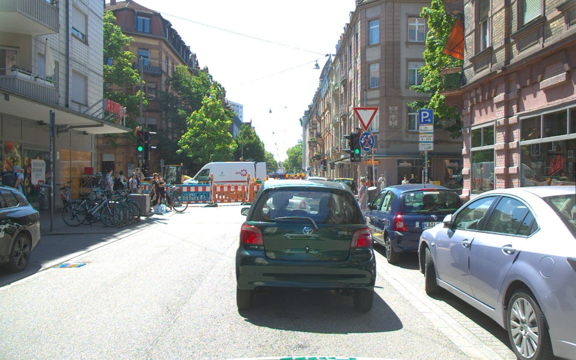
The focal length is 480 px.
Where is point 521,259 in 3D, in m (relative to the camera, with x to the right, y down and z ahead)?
(2.03, 0.69, 4.30)

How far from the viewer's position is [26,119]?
1805 centimetres

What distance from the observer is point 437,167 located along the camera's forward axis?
1578 inches

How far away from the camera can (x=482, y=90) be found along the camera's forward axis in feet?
52.8

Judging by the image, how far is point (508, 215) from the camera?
4930mm

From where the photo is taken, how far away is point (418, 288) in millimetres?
7045

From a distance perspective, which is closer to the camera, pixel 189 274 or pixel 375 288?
pixel 375 288

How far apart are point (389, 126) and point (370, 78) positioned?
4.56m

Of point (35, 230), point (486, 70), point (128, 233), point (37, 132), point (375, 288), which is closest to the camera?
point (375, 288)

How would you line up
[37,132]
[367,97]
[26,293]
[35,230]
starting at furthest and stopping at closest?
1. [367,97]
2. [37,132]
3. [35,230]
4. [26,293]

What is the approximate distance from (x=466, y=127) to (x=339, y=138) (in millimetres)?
39607

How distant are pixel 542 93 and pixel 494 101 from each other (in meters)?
2.35

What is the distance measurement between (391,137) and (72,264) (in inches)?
1319

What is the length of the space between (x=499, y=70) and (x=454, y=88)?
372 cm

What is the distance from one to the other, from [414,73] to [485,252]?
37.6 metres

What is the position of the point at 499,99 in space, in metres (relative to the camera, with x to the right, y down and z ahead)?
(6.33, -2.26, 14.81)

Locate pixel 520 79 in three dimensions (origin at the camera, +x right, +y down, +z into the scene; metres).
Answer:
(6.51, -2.66, 13.85)

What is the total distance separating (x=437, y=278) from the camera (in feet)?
22.5

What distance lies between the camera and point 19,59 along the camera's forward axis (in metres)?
18.1

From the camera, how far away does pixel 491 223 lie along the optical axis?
520 cm

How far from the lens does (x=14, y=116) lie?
677 inches

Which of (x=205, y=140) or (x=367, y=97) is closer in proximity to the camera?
(x=367, y=97)

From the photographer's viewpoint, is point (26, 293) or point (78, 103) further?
point (78, 103)
